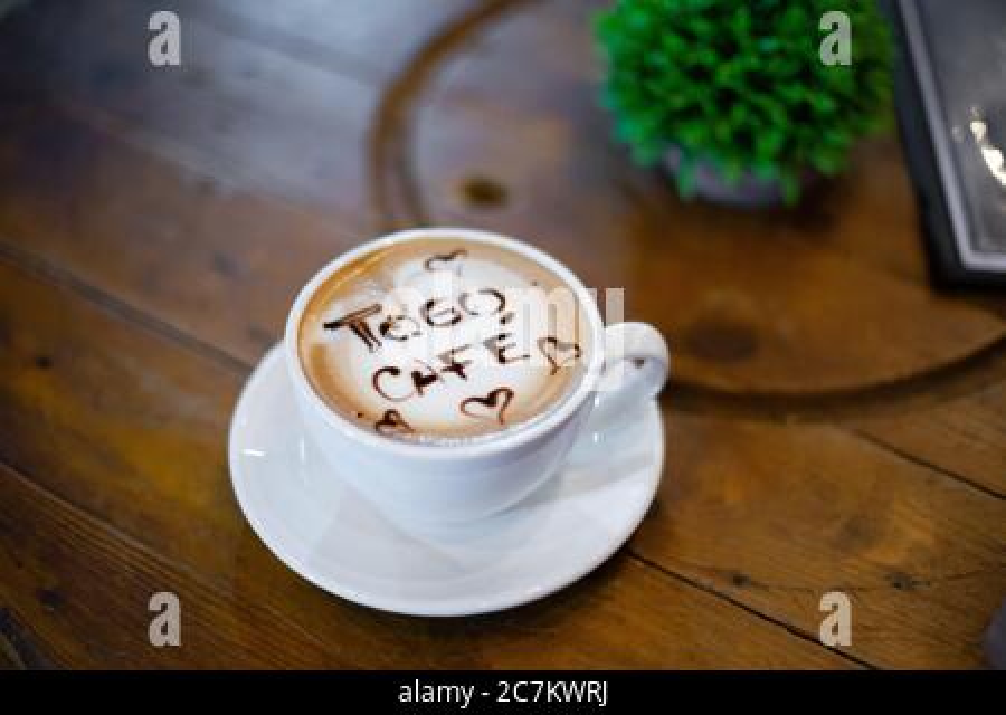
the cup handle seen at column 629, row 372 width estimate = 2.2 centimetres
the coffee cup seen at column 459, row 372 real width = 9.5 centimetres
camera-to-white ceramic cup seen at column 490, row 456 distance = 50.8 centimetres
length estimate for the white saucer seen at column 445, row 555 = 13.2 centimetres
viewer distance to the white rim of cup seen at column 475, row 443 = 51.0 centimetres
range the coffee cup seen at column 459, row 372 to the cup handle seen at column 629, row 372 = 6.3 centimetres
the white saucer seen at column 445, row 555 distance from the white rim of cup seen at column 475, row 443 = 4.8 centimetres
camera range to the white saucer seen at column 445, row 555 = 53.7 centimetres
